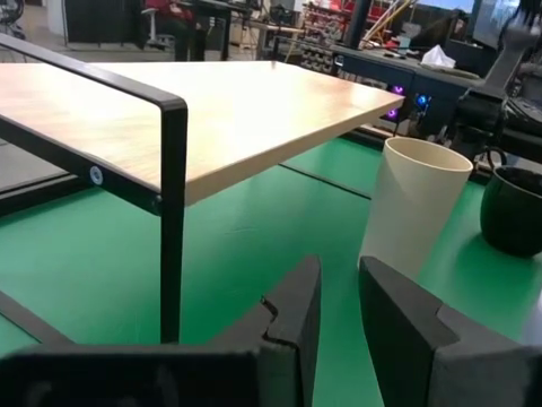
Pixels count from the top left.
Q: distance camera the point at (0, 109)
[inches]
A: 6.9 inches, roughly.
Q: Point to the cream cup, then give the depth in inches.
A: (418, 215), 11.7 inches
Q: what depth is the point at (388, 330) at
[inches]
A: Looks like 3.0 inches.
